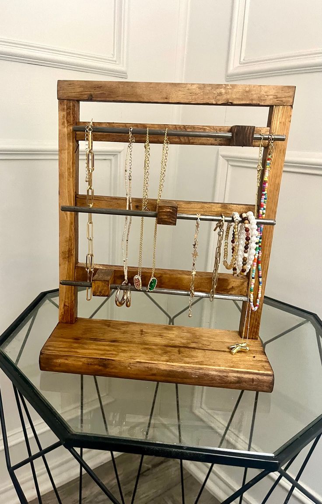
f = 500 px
how far apart the metal hanging rod at (152, 214) and the wooden frame at (182, 98)
166 mm.
Any idea how wide the wooden jewelry stand at (148, 337) is?
304 mm.
Estimate the actual length of the metal hanging rod at (152, 214).
303 mm.
Tell me how wide the wooden frame at (182, 98) is.
312 mm.
What's the physical length of the wooden jewelry stand at (148, 337)?
428 mm.
